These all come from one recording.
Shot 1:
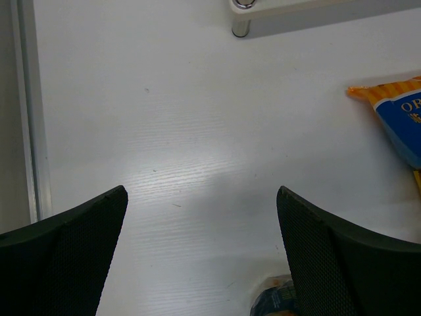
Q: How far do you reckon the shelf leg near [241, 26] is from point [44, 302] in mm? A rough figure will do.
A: approximately 368 mm
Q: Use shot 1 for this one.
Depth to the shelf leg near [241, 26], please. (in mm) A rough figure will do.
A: approximately 352 mm
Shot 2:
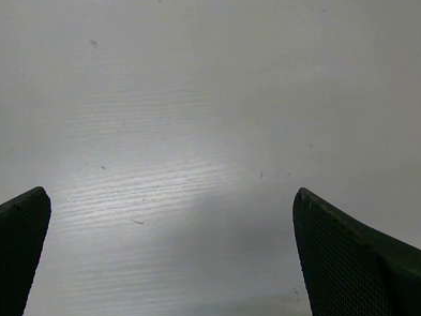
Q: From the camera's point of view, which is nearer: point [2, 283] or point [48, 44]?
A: point [2, 283]
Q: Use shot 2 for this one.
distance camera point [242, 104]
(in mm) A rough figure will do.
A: approximately 379 mm
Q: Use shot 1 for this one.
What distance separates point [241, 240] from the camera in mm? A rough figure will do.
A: approximately 351 mm
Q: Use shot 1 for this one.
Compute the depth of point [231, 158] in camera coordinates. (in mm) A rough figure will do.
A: approximately 360 mm
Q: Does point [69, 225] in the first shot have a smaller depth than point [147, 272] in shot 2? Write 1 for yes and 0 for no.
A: 1
